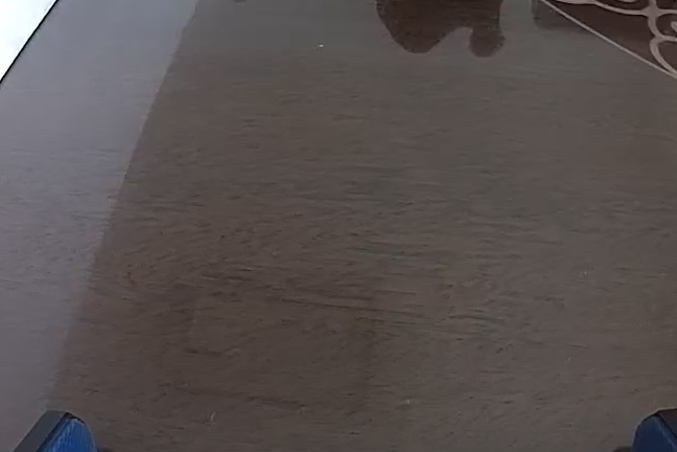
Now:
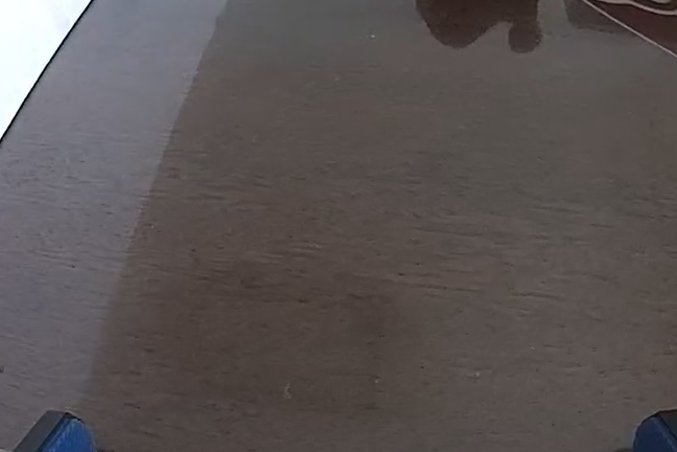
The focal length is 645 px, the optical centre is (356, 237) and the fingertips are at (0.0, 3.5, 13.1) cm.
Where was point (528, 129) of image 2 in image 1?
[479, 140]
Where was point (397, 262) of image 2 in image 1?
[331, 284]
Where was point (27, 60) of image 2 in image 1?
out of view
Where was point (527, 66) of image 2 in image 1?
[487, 71]
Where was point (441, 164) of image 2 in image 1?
[384, 180]
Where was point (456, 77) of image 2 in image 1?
[412, 85]
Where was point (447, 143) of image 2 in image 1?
[394, 157]
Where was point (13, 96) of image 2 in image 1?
out of view
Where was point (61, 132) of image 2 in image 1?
[7, 152]
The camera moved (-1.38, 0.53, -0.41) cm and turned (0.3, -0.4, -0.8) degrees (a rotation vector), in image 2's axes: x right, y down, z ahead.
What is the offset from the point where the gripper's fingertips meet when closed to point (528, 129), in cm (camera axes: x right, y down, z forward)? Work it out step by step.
In image 1: (479, 140)
Lens distortion: too large to triangulate
Depth ≈ 17.1 cm
Right of the camera ≈ 4.7 cm
Down from the camera ≈ -3.0 cm
Offset = (right, down, depth) - fingertips = (4.7, -3.0, 17.1) - (0.0, 3.5, 13.1) = (4.7, -6.5, 4.0) cm
Would closing now pinch that exact spot? no
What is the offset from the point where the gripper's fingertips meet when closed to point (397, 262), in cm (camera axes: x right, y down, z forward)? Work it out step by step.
In image 1: (331, 284)
Lens distortion: small
Corrected for the turn = (331, 284) rotated by (-0.3, 0.4, 0.8) degrees = (335, 287)
Parallax in x = 335 - 397 = -62 px
Pixels from centre = 335 - 356 = -21 px
Depth = (focal length × move right - pixels from centre × move ahead) / parallax = (645 × (-1.38) - (-21) × (-0.41)) / (-62) = (-890.1 - 8.61) / (-62) = -898.71 / (-62) = 14.5 cm
Right of the camera = (x - centre x) × depth / focal length = (397 - 356) × 14.5 / 645 = 0.9 cm
Down from the camera = (y - centre y) × depth / focal length = (262 - 237) × 14.5 / 645 = 0.6 cm
Offset = (right, down, depth) - fingertips = (0.9, 0.6, 14.5) - (0.0, 3.5, 13.1) = (0.9, -2.9, 1.4) cm
Would closing now pinch that exact spot? no
